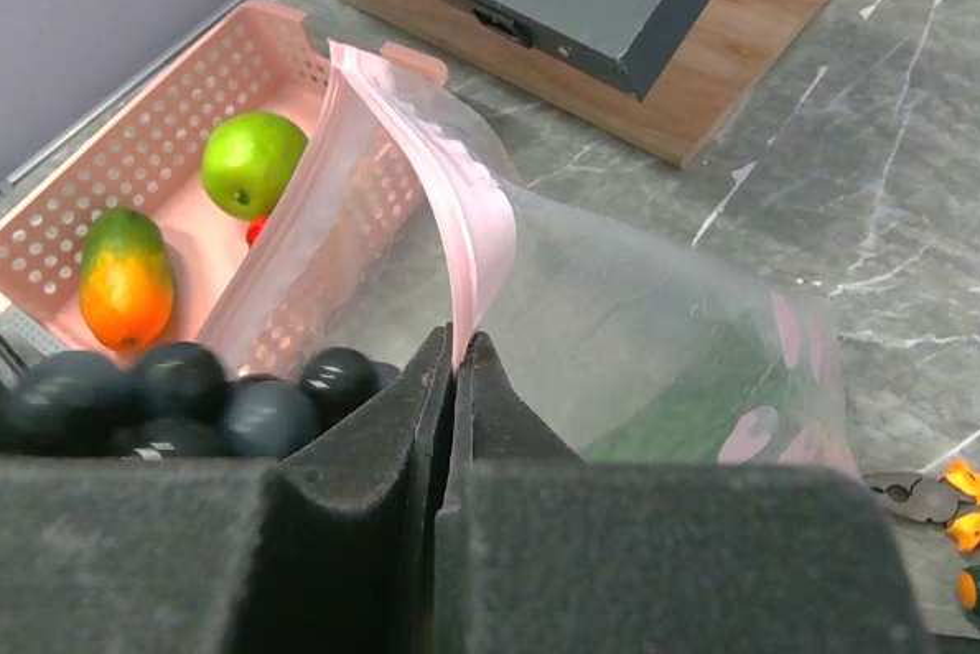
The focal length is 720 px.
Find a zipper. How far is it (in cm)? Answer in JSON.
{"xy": [460, 223], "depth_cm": 14.7}
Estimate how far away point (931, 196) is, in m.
0.467
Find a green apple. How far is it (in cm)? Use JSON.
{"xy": [252, 160], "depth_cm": 48.7}
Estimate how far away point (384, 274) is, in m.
0.505
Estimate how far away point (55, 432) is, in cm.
11.0
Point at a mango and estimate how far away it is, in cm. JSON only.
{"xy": [126, 275], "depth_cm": 46.4}
